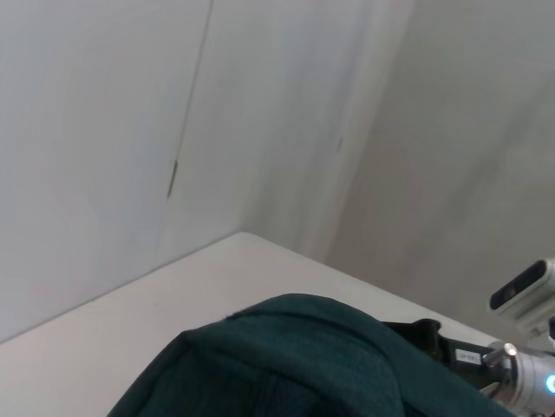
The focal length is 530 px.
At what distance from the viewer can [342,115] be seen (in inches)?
46.38

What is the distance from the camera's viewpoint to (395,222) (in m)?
1.582

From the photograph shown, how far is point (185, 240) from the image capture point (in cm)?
69.4

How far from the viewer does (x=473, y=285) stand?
153.2 cm

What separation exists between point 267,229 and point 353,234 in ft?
2.267

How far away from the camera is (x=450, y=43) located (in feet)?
4.731

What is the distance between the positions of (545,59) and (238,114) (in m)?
1.042

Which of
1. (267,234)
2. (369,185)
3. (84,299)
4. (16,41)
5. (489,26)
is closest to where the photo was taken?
(16,41)

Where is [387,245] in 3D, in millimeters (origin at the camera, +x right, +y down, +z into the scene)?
(350, 104, 1605)

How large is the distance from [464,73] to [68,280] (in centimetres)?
125.9

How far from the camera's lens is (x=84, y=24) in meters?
0.395

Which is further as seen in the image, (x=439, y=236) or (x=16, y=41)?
(x=439, y=236)

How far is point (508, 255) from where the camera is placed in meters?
1.483

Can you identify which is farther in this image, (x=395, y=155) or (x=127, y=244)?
(x=395, y=155)

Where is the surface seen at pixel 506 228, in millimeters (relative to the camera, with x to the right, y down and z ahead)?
(647, 47, 1472)

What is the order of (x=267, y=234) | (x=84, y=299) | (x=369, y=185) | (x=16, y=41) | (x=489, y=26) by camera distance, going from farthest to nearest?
(x=369, y=185), (x=489, y=26), (x=267, y=234), (x=84, y=299), (x=16, y=41)

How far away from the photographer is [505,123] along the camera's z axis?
4.682 feet

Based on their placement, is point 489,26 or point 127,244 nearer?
point 127,244

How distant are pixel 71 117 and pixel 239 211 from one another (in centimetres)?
42.9

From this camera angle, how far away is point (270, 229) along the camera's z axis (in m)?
1.023

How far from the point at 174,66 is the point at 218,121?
0.436 feet

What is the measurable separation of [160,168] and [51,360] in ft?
0.721

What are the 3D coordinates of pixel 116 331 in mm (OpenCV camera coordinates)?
(-150, 117, 516)
